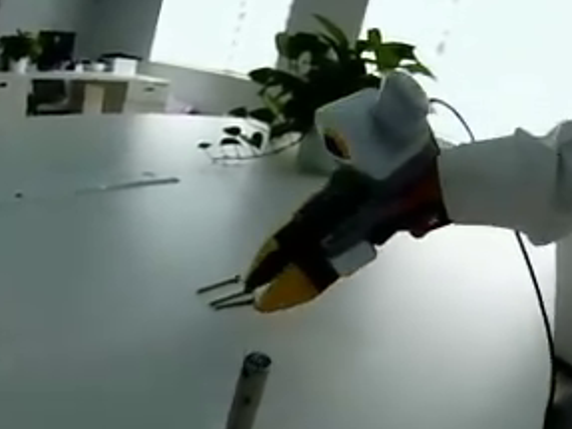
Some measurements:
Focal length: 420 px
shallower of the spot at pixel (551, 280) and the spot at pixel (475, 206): spot at pixel (475, 206)
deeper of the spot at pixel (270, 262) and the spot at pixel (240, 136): spot at pixel (240, 136)
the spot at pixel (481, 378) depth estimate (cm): 33.1
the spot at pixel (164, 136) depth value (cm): 95.4
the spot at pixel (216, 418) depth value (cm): 22.0
